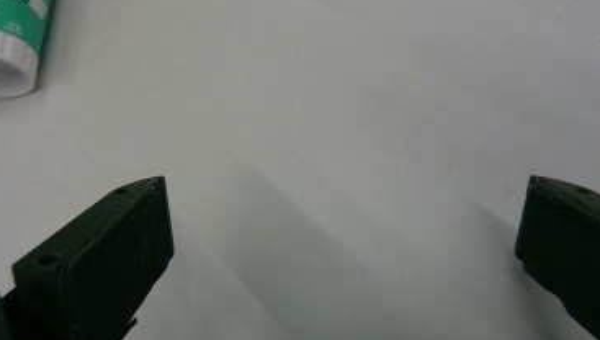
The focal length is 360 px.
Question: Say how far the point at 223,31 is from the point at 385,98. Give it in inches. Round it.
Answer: 3 in.

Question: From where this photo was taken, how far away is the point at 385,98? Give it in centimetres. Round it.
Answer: 13 cm.

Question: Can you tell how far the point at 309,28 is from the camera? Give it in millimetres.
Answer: 153 mm.

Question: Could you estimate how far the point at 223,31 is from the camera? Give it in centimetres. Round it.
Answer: 16 cm.

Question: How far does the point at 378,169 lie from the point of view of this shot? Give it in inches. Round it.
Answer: 5 in.

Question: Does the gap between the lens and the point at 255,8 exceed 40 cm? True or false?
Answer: False.

